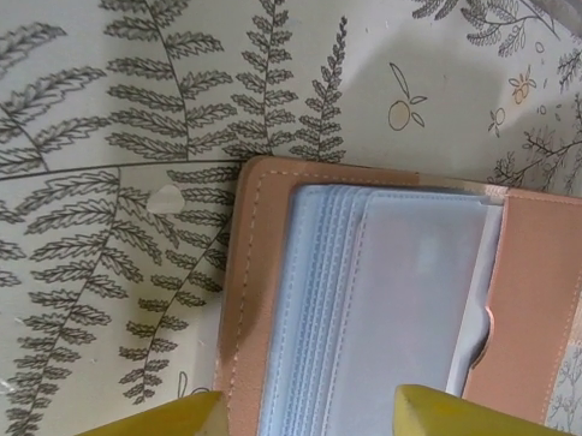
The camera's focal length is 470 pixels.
In camera coordinates, point (254, 248) has a depth of 10 cm.
Point (487, 262) appears at a camera distance of 15 cm.
The camera depth at point (84, 387) is 9 cm.
The camera is separated from point (411, 275) by 12 cm.
In the real scene, point (245, 207) and point (487, 262) are separated by 9 cm, point to point.
